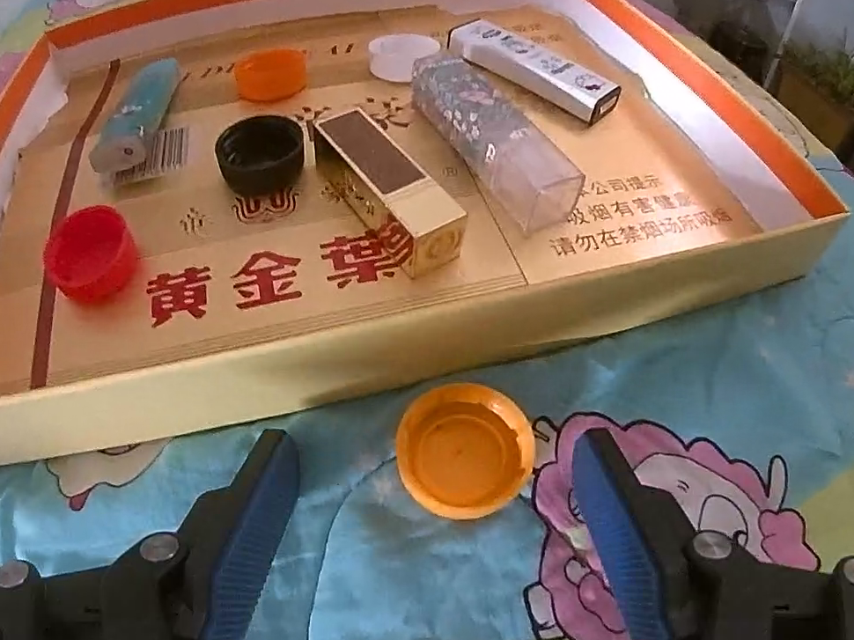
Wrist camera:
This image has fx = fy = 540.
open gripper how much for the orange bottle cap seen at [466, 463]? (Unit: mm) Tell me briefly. I'd say 31 millimetres.
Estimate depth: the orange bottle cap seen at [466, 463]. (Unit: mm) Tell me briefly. Around 120 millimetres.
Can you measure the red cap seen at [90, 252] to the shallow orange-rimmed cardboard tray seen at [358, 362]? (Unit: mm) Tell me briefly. I get 105 millimetres.
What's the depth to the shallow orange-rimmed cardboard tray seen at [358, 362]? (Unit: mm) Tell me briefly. About 115 millimetres from the camera.
